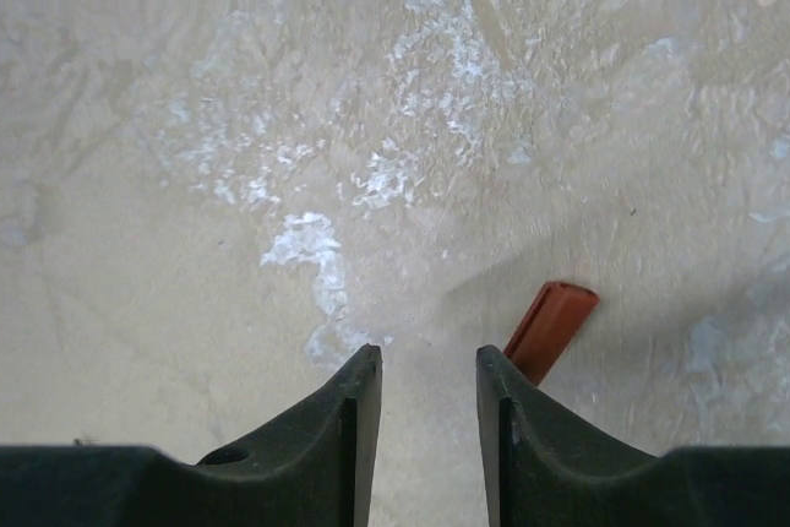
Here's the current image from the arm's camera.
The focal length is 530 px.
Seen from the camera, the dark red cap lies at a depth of 0.15 meters.
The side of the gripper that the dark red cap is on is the right.
